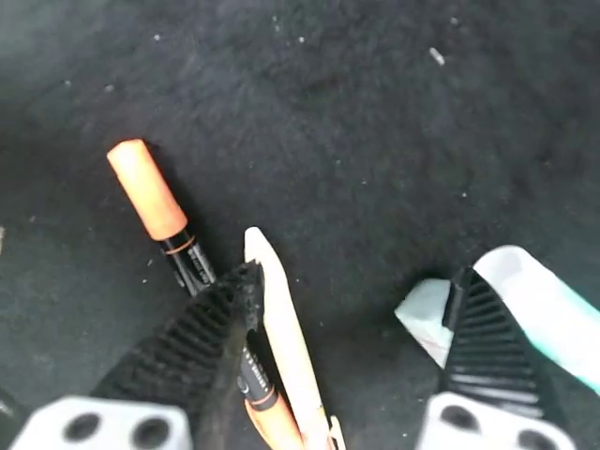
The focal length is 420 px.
Q: what is distance of the spot at (212, 104) to the camera
Answer in cm.
A: About 10.6 centimeters.
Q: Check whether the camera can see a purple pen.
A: No.
Q: Measured from the camera, is the spot at (141, 281) farther than the spot at (258, 46)?
A: Yes.
Q: Give me the depth of the white-and-green tube @ (539, 299). Answer in cm.
A: About 12.3 centimeters.
Q: Where along the depth axis is the pen @ (156, 202), counting from the camera? Answer in cm.
A: About 11.6 centimeters.
